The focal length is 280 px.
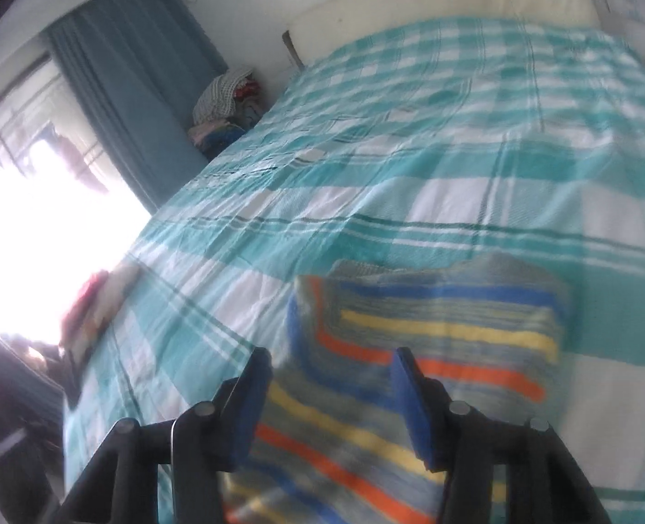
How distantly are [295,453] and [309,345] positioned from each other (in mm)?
86

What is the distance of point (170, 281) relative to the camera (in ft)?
1.51

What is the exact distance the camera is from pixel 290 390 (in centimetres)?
19.4

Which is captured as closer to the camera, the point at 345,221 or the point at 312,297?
the point at 312,297

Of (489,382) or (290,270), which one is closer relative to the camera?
(489,382)

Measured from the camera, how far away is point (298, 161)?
0.54 metres

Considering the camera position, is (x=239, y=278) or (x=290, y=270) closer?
(x=290, y=270)

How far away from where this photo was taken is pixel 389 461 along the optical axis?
0.422 ft

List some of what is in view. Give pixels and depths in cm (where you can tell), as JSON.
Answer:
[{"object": "blue curtain", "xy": [133, 104], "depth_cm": 136.0}, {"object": "garment", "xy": [440, 333], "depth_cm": 16.7}, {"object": "bright window", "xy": [28, 242]}]

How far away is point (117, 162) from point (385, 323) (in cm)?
200.5

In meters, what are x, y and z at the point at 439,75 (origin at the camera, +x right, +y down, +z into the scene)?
(0.342, -0.567, 0.659)

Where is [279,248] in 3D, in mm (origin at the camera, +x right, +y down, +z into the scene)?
(-51, -16, 334)

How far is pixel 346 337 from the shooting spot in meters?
0.21

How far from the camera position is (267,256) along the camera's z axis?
0.34m

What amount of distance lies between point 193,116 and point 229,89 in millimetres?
354

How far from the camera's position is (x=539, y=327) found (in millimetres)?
130

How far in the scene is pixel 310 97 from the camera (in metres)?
1.12

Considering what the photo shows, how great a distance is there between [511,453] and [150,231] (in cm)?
107.4
